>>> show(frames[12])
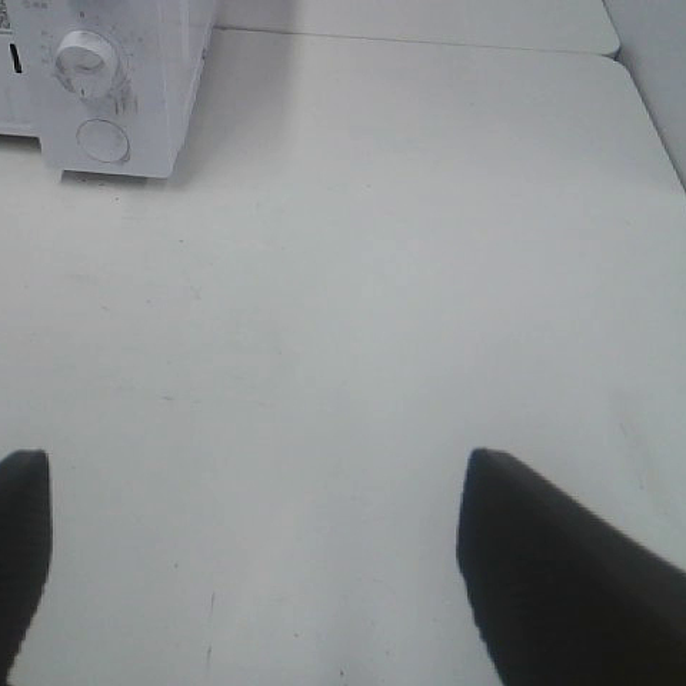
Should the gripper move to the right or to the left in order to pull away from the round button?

right

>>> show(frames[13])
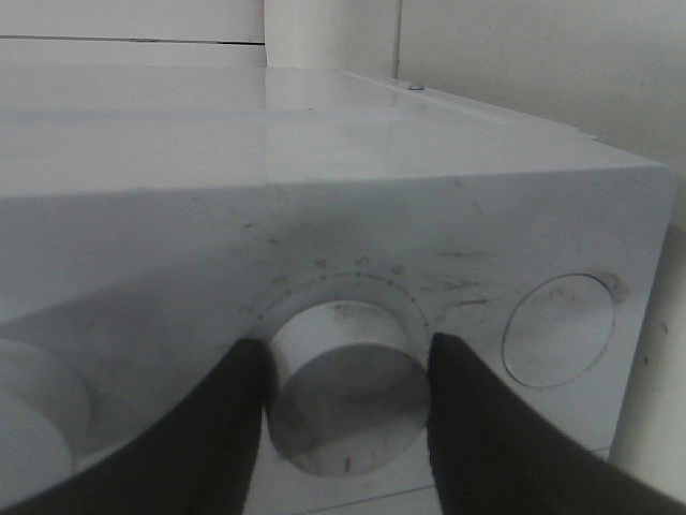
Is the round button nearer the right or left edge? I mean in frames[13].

right

